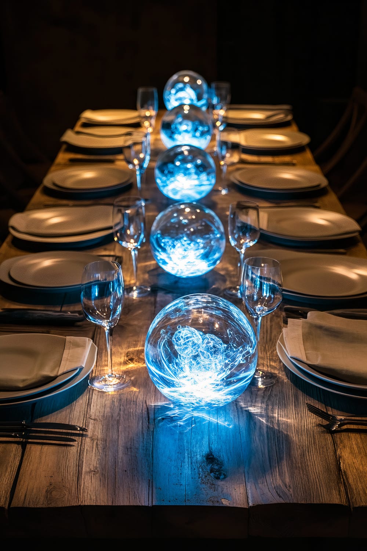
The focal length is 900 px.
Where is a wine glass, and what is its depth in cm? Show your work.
Pixel: (104, 313)
Edges: (100, 260), (110, 391)
Size in the image = sqrt((110 - 100)^2 + (391 - 260)^2) = 131 px
Real size ≈ 21.6 cm
Distance = focal length * real size / size in the image = 900 * 21.6 / 131 = 148.4 cm
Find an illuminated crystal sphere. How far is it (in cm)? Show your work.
Pixel: (200, 351)
Edges: (185, 296), (216, 406)
Size in the image = sqrt((216 - 185)^2 + (406 - 296)^2) = 114 px
Real size ≈ 17.7 cm
Distance = focal length * real size / size in the image = 900 * 17.7 / 114 = 139.7 cm
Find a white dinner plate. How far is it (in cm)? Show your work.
Pixel: (62, 220)
Edges: (8, 223), (111, 218)
Size in the image = sqrt((111 - 8)^2 + (223 - 218)^2) = 103 px
Real size ≈ 24.9 cm
Distance = focal length * real size / size in the image = 900 * 24.9 / 103 = 217.6 cm
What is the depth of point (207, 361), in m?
1.382
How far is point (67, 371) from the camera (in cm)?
146.9
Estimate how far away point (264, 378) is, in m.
1.508
